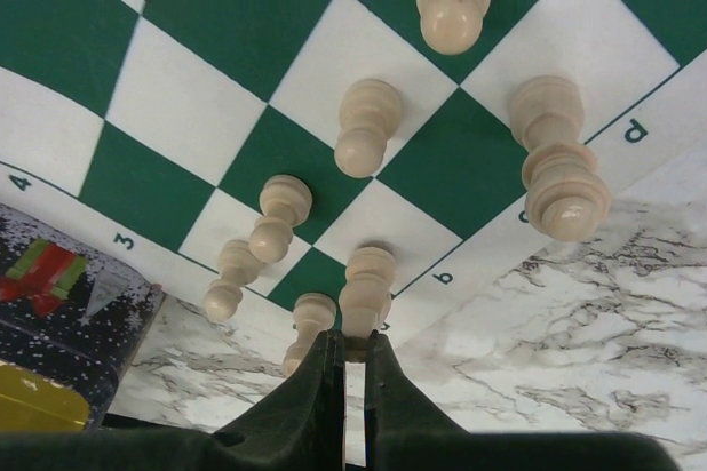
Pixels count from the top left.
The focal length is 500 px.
1. The pale pawn at [283, 199], relative to the gripper: left side or right side? Answer in a sentence.
That's left.
2. Work out how far the board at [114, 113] is from the camera's viewpoint. (Unit: inches) Tell me briefly.
Looks like 5.7 in.
3. My fingers vs the board: how far apart, left to right? (Unit: inches) Tell me briefly.
Close to 2.8 in left.
4. Give the along-axis distance from the fingertip plane to the pale pawn at [283, 199]. (Unit: inches) Tell me briefly.
Around 1.3 in forward.
